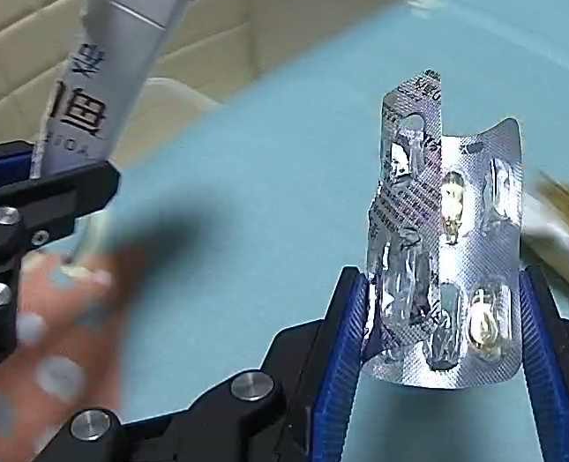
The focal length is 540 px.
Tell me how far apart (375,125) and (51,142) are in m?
0.16

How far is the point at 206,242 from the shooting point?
235 mm

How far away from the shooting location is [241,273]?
0.22 meters

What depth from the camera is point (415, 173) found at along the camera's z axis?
0.12m

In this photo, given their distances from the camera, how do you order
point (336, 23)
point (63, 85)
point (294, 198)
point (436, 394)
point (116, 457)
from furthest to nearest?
point (336, 23)
point (294, 198)
point (436, 394)
point (63, 85)
point (116, 457)

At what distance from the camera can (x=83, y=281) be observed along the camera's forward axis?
22.9 cm

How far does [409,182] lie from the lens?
4.88 inches

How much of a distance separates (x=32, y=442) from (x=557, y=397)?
0.626 ft

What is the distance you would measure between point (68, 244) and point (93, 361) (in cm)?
6.2

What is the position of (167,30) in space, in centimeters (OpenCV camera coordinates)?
(-3.8, -5.9, 15.6)

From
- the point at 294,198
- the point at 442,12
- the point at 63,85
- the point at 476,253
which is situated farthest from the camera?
the point at 442,12

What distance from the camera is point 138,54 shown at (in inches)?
6.20

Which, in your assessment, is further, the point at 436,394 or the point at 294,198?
the point at 294,198

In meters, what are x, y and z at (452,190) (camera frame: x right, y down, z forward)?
(0.039, -0.009, 0.121)

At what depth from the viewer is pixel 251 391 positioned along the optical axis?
8.4cm

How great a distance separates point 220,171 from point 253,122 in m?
0.04

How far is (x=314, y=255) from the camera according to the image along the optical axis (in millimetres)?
224

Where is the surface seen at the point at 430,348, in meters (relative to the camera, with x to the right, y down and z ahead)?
(0.031, 0.027, 0.117)

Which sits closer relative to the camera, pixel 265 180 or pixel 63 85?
pixel 63 85

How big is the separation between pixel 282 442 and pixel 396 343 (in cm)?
5.0

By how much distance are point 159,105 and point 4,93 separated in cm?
17.9

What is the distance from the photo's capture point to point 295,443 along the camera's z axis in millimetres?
77

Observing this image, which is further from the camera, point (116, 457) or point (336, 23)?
point (336, 23)
